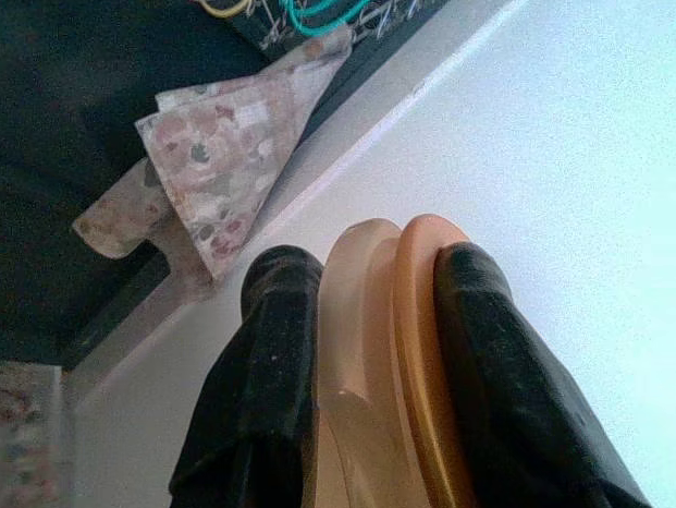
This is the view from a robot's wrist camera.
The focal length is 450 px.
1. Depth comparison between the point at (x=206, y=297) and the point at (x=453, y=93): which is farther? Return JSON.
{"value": "point at (x=206, y=297)"}
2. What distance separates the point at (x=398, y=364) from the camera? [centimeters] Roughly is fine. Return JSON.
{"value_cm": 7}
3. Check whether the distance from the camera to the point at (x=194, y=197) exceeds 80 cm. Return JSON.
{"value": false}
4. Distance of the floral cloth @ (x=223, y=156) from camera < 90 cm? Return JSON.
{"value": true}
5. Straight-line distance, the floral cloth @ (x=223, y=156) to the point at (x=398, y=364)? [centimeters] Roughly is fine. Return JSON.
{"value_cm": 52}
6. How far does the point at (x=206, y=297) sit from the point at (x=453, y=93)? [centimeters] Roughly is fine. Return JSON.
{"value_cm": 50}
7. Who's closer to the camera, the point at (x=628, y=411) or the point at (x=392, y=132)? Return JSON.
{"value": "point at (x=628, y=411)"}
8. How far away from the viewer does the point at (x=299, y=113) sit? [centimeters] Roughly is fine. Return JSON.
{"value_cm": 57}
